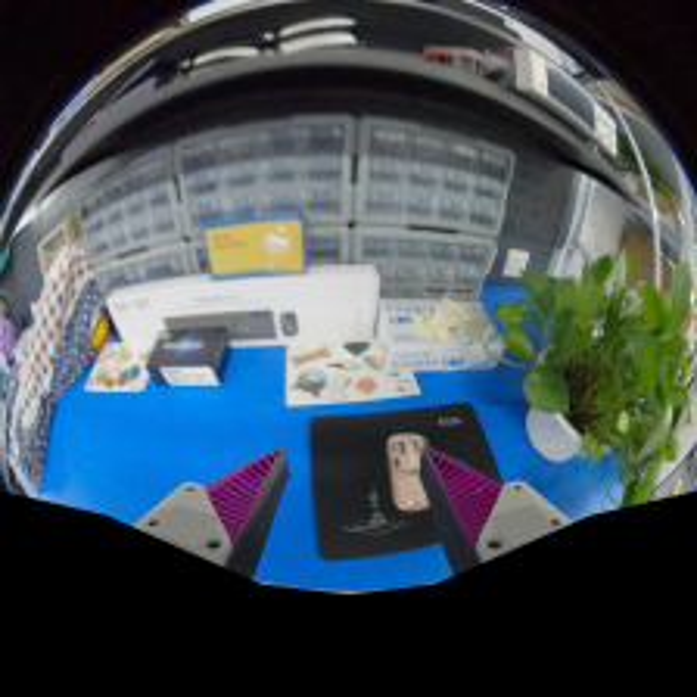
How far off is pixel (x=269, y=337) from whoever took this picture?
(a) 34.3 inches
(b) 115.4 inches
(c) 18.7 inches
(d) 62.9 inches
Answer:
c
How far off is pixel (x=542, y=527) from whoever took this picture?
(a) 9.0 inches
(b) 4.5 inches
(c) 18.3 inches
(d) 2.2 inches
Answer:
d
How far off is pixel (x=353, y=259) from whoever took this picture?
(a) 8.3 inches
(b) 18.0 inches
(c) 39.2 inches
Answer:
b
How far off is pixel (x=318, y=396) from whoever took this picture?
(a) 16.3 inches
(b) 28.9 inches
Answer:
a
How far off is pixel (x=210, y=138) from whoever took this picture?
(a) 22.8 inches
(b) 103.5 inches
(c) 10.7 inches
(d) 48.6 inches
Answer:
c
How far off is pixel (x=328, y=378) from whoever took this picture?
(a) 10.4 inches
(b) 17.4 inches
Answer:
b
